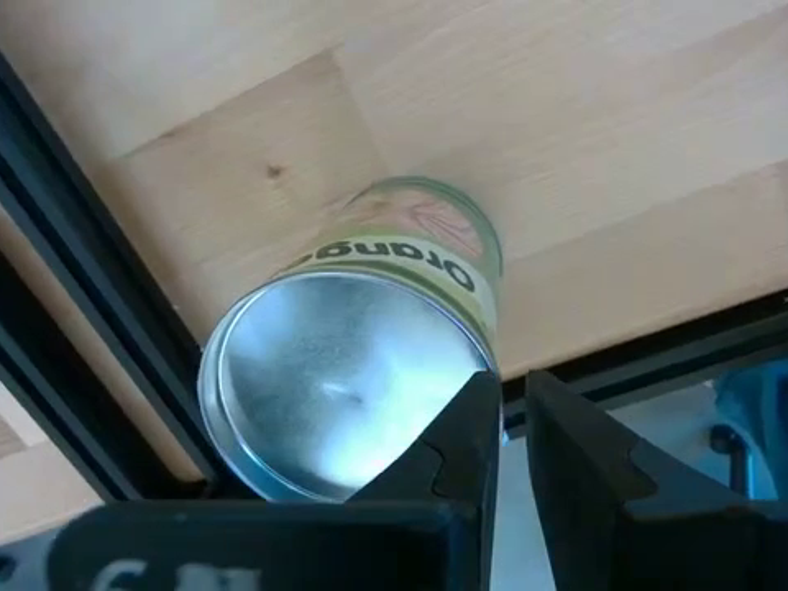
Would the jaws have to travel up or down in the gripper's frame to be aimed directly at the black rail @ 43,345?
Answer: down
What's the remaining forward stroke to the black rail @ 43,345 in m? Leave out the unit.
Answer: 0.105
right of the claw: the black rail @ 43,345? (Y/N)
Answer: N.
